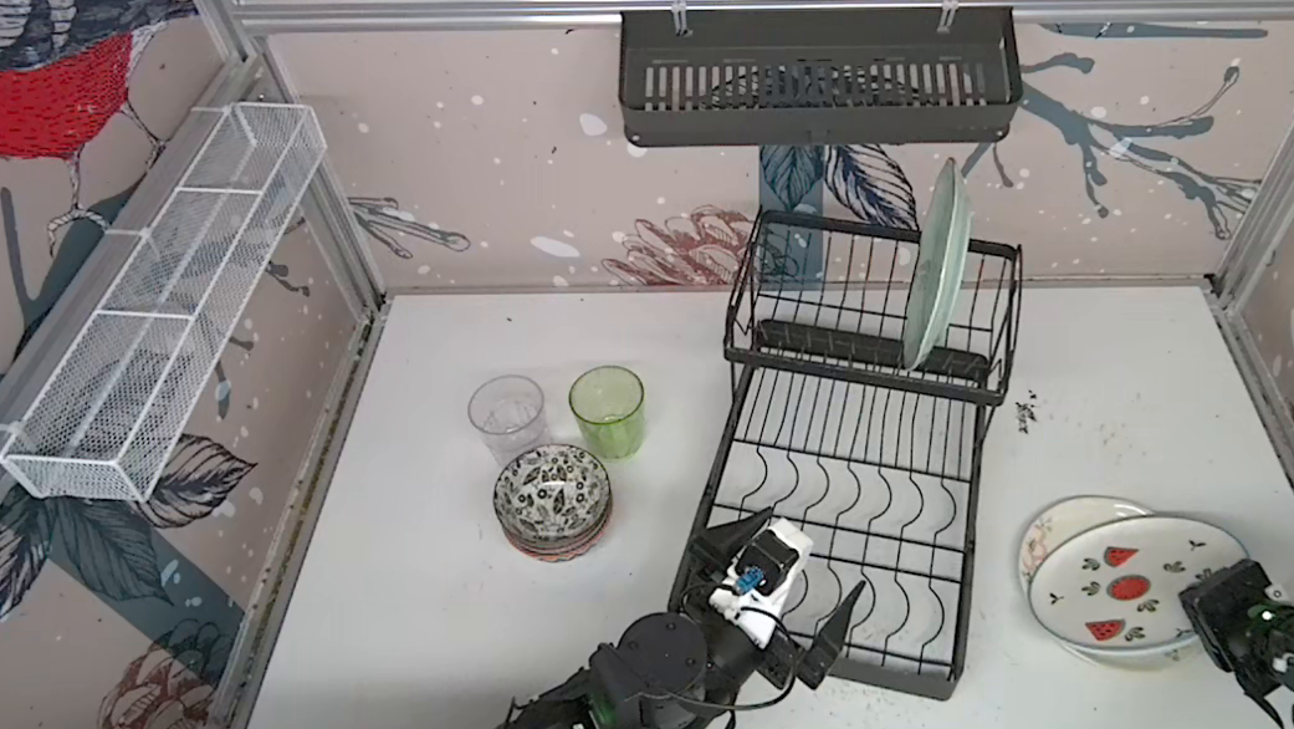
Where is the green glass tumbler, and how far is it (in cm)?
(610, 419), 99.0 cm
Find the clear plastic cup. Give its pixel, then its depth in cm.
(511, 413), 106.7 cm
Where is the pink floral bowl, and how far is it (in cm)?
(545, 492), 97.4 cm
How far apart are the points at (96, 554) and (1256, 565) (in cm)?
98.2
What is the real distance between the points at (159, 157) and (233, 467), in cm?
33.0
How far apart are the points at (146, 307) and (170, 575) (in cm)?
27.1
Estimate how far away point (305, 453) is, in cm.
113.0
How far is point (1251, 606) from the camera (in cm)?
73.3
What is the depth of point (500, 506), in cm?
92.3
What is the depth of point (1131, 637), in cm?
82.3
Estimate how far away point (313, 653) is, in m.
0.905
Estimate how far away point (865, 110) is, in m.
1.071
